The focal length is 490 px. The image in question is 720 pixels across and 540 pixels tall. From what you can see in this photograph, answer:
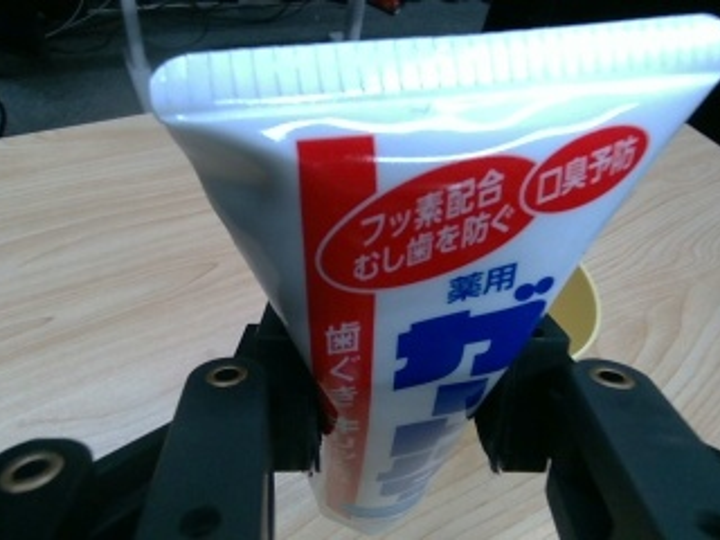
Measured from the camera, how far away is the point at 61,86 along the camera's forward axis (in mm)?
1406

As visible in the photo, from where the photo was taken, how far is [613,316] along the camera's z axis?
1.129ft

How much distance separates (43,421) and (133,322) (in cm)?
6.7

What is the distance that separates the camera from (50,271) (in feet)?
0.951

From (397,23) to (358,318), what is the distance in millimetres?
2272

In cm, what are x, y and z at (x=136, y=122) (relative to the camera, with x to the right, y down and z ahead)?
(-18.3, -12.0, 39.0)

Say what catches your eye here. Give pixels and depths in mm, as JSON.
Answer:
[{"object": "white toothpaste tube", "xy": [428, 226], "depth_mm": 51}]

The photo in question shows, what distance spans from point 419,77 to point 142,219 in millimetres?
323

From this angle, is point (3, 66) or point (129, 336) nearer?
point (129, 336)

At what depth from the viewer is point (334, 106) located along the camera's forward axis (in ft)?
0.146

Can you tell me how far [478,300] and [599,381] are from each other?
27 millimetres

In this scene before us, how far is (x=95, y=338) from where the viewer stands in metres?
0.268

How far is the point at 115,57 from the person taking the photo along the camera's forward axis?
154.2 cm

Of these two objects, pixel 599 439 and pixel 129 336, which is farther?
pixel 129 336

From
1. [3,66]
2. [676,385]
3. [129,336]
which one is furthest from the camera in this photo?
[3,66]

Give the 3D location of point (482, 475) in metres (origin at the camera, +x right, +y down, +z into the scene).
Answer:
(0.064, 0.108, 0.258)

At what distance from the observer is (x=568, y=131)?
0.047 m

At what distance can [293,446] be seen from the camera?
0.083m
